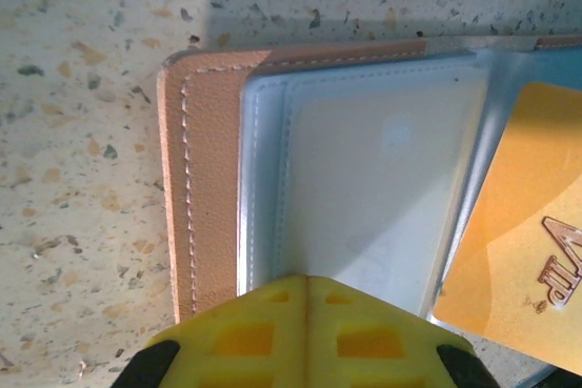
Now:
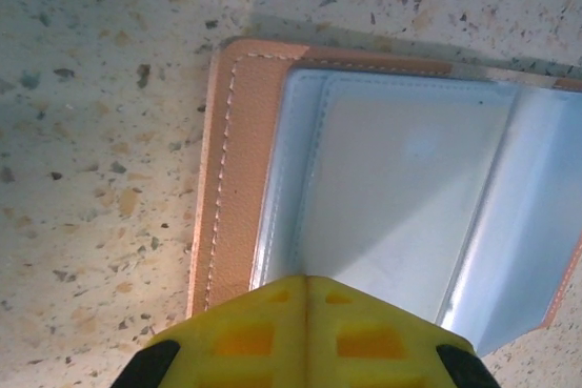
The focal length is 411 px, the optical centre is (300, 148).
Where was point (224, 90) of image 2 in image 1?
moved
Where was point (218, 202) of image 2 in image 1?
moved
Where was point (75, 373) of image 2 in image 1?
out of view
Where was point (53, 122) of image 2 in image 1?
out of view
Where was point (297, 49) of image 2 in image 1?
moved
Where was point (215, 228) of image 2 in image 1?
moved
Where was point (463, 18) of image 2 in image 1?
out of view
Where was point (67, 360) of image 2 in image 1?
out of view
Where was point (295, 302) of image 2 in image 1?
on the gripper
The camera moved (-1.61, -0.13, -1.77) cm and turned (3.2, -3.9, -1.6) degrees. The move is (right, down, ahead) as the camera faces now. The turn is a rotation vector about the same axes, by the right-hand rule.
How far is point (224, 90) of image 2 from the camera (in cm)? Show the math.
In image 1: it moved, so can't triangulate
Estimated depth ≈ 7.2 cm
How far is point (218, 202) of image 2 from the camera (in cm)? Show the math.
In image 1: it moved, so can't triangulate
Estimated depth ≈ 8.1 cm
